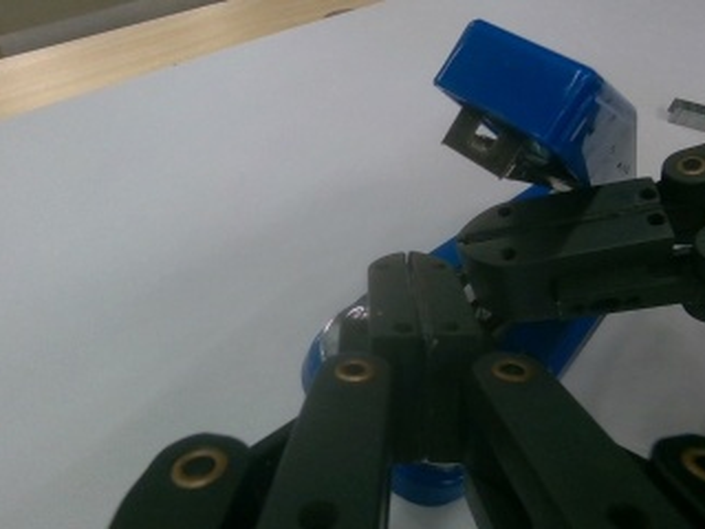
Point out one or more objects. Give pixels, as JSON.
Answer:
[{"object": "blue stapler", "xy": [540, 109]}]

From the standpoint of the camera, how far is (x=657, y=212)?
89 millimetres

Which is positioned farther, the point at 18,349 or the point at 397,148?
the point at 397,148

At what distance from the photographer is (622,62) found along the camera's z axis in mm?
288

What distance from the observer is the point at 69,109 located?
0.217 m

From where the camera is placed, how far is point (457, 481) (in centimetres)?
11.8

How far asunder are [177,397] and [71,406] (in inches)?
1.10

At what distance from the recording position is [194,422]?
130mm

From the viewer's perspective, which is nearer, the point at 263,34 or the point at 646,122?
the point at 646,122

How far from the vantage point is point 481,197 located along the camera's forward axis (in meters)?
0.199

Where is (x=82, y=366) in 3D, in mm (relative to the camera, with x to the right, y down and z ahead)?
(-78, 30, 139)

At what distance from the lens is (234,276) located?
16.4 cm

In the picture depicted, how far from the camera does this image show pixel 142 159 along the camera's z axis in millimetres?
199

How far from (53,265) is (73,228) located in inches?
0.70

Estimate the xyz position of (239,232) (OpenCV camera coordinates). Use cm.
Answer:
(-4.2, -1.2, 17.7)

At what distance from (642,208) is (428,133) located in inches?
5.72

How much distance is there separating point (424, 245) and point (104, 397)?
115 mm

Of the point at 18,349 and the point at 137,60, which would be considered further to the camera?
the point at 137,60
